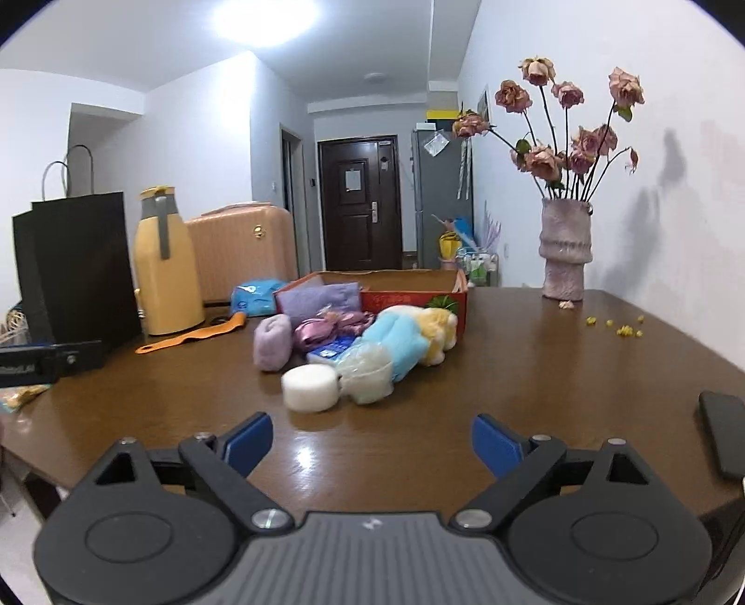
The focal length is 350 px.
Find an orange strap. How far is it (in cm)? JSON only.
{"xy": [191, 337], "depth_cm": 58.9}
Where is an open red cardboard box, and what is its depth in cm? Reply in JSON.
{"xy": [419, 298], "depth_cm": 53.7}
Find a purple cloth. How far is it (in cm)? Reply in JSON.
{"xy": [321, 298], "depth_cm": 54.0}
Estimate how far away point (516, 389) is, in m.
0.371
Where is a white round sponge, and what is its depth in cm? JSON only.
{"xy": [311, 387], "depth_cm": 34.6}
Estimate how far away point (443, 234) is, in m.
2.991
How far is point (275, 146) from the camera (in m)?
3.199
